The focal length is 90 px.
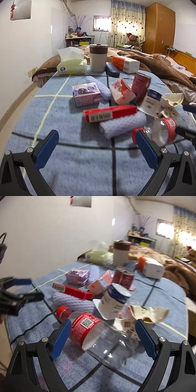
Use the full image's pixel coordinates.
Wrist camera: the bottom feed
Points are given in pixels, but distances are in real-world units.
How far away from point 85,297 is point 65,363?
14.4 centimetres

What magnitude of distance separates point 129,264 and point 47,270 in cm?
120.7

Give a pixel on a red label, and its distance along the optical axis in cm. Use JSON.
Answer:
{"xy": [80, 329], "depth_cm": 12.2}

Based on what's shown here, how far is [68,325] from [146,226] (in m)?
2.93

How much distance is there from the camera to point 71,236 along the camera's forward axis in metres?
1.17

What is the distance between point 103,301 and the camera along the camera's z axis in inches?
7.47

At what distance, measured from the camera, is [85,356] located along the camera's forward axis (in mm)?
134

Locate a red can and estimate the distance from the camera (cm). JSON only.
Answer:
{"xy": [123, 279], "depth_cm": 19.9}

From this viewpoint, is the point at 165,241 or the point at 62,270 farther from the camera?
the point at 165,241

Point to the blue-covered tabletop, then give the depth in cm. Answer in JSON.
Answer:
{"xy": [165, 292], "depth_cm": 27.7}

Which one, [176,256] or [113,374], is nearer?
[113,374]

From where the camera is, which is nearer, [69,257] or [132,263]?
[132,263]

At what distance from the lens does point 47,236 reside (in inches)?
36.56

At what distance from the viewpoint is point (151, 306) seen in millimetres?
229

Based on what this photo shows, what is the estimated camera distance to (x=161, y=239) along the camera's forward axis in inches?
68.52

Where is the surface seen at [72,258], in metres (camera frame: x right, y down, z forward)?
(-0.413, -0.572, 1.409)

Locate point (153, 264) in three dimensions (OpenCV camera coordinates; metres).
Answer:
(0.232, -0.125, 0.327)

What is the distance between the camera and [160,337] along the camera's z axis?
66 mm

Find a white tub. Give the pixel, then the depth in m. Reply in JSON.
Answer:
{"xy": [115, 301], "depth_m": 0.173}

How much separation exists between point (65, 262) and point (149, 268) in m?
1.31

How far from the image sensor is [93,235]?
142.9 cm
